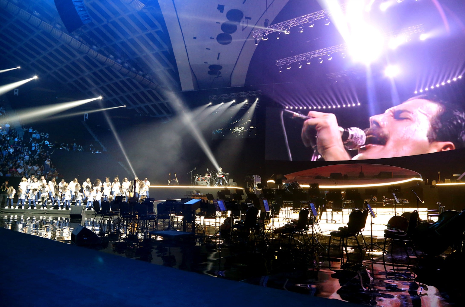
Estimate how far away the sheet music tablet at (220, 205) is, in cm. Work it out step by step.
Edge pixels: (213, 200), (227, 210)
Real span ~ 40.9 cm
Apparent span = sqrt((227 - 213)**2 + (210 - 200)**2) = 17 px
Focal length ~ 300 px
Distance = focal length * real span / apparent span = 300 * 40.9 / 17 = 721.8 cm
